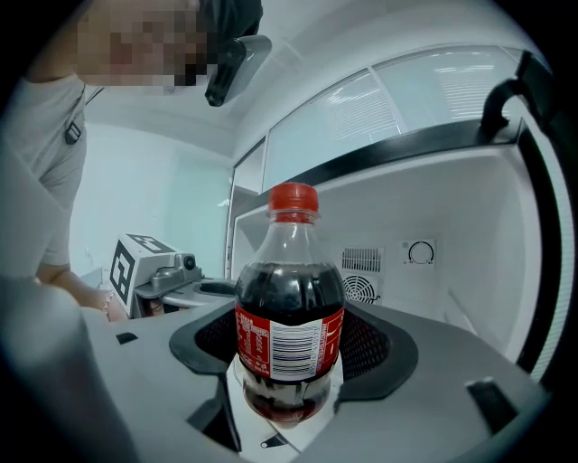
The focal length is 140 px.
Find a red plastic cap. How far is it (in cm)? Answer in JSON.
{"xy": [285, 196], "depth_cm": 8.3}
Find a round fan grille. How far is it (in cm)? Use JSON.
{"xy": [359, 289], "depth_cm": 25.5}
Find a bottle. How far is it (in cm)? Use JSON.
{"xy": [290, 297], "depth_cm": 6.6}
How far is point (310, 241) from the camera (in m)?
0.086
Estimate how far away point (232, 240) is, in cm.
28.1
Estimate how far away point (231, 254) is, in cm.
28.0
